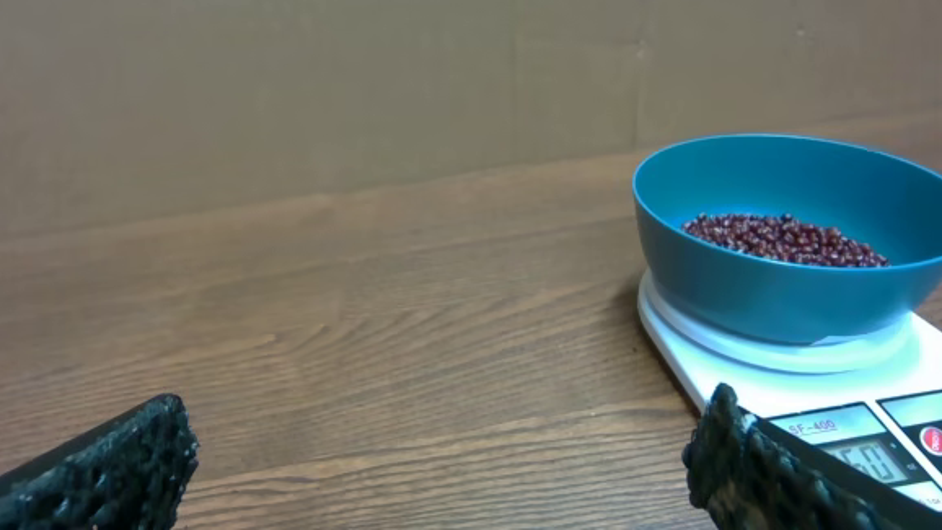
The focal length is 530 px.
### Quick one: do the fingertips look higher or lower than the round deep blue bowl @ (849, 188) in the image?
lower

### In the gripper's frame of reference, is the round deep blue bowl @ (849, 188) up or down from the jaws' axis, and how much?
down 4.9 cm

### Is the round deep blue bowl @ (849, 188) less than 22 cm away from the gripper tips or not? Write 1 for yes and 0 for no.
0

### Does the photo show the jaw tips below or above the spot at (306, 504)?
above

